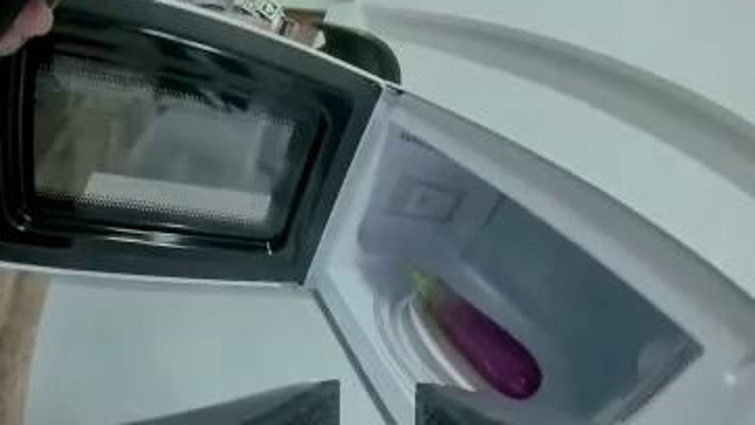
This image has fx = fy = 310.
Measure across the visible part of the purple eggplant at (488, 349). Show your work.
Real span ≈ 17.6 cm
Endpoints: (413, 274), (532, 393)
Span in pixels = √((532 − 413)² + (393 − 274)²) = 168 px
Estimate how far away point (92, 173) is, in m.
0.209
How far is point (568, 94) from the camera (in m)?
1.125
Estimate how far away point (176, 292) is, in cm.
29.1
